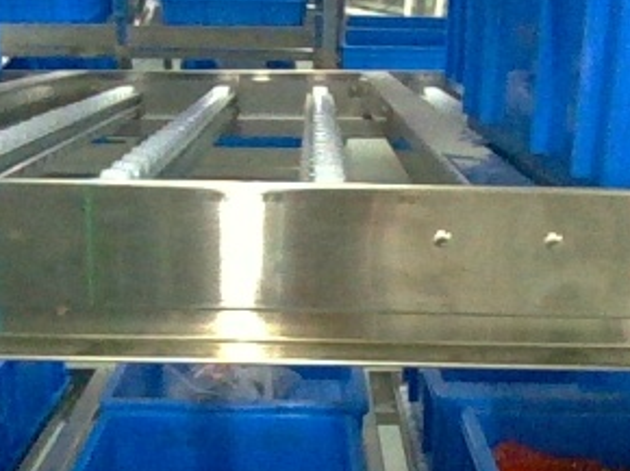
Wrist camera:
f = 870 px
Report the depth value at the surface at <107, 400>. I need it in mm. -> 1085mm
Report the depth value at the surface at <111, 83>. I need it in mm. -> 1333mm
Report the depth value at the surface at <457, 435>. I need it in mm. -> 1098mm
Report the depth value at the surface at <29, 413>. I need it in mm. -> 1292mm
Report the depth value at the surface at <407, 244>. I need it in mm. -> 454mm
Report the depth value at the surface at <587, 333>. I need it in mm. -> 470mm
how far between the surface at <29, 413> and the surface at <107, 400>
I need it in mm. -> 276mm
I'd like the distance from the camera to the surface at <274, 454>. I need it in mm. -> 1077mm
